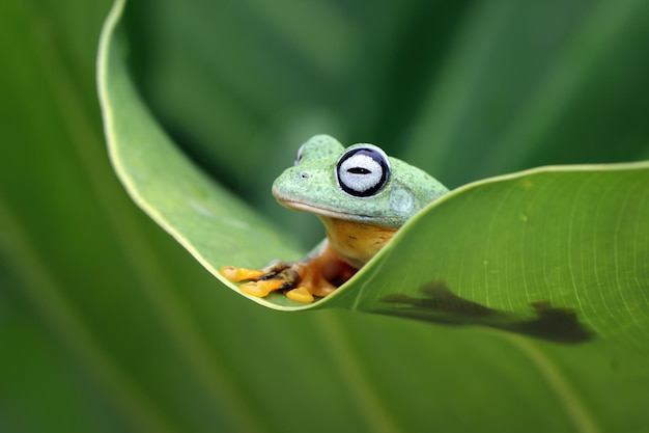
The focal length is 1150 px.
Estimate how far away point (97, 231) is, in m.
0.198
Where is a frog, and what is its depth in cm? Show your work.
Position in the image: (344, 213)
Endpoints: (255, 296), (398, 159)
Apparent size = √((398 − 255)² + (296 − 159)²) = 198 px
Actual size ≈ 2.8 cm
Distance = focal length × actual size ÷ apparent size = 1150 × 2.8 ÷ 198 = 16.3 cm
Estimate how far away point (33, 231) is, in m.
0.199
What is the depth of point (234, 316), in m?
0.180
